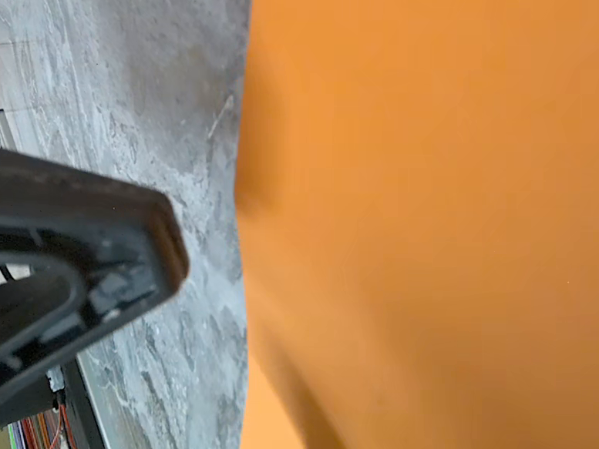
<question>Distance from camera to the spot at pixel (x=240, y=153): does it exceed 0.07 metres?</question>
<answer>Yes.</answer>
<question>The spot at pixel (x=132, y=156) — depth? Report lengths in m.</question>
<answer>0.157 metres.</answer>
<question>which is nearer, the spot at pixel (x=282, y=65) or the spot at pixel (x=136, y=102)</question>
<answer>The spot at pixel (x=282, y=65).</answer>
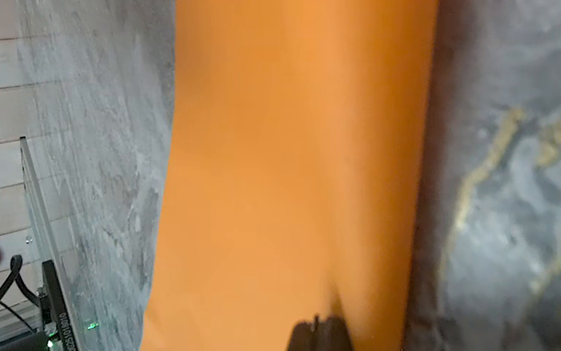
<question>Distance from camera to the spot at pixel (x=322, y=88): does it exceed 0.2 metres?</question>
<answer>No.</answer>
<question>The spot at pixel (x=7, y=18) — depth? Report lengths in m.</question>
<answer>0.600 metres.</answer>
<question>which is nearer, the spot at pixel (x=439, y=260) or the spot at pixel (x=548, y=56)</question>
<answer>The spot at pixel (x=548, y=56).</answer>
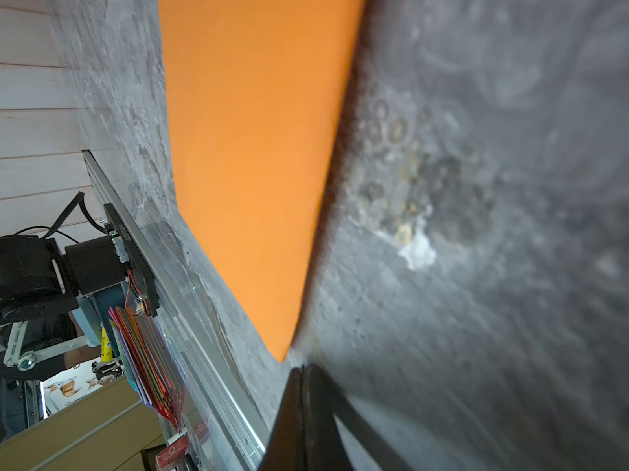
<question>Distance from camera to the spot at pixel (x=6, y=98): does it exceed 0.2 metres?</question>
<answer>Yes.</answer>
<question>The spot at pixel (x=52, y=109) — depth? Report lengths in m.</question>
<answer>0.454 metres.</answer>
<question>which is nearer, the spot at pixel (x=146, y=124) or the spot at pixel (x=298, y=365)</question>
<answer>The spot at pixel (x=298, y=365).</answer>
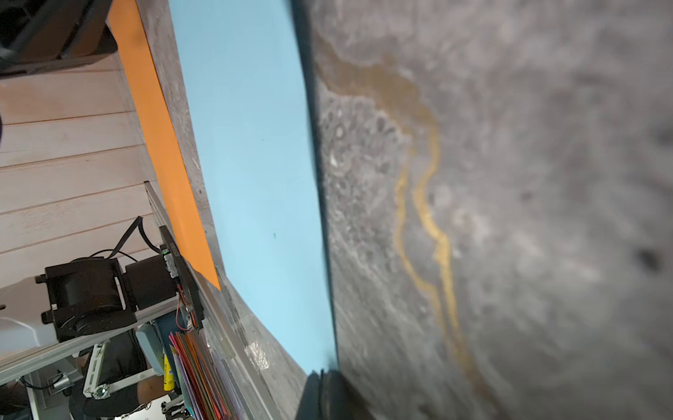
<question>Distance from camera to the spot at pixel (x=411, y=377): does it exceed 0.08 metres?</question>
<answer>No.</answer>
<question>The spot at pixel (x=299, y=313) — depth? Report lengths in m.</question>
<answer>0.104 metres.</answer>
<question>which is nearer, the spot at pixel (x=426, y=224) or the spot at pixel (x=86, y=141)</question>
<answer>The spot at pixel (x=426, y=224).</answer>
